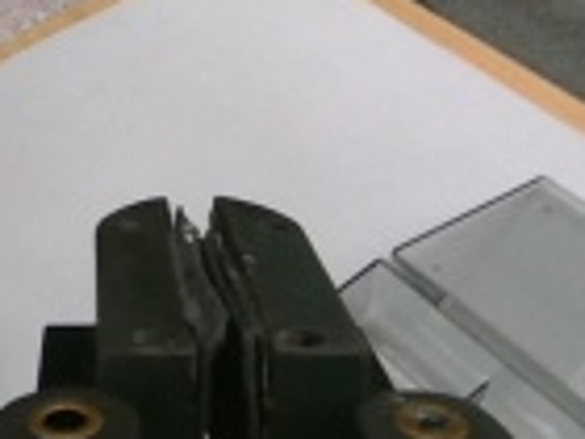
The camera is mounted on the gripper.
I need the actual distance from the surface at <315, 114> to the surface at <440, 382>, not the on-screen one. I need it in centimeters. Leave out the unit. 17.6
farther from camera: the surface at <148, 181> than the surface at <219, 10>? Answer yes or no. No
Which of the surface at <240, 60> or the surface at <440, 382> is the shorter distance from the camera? surface at <440, 382>
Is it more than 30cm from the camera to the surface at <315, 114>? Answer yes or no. Yes
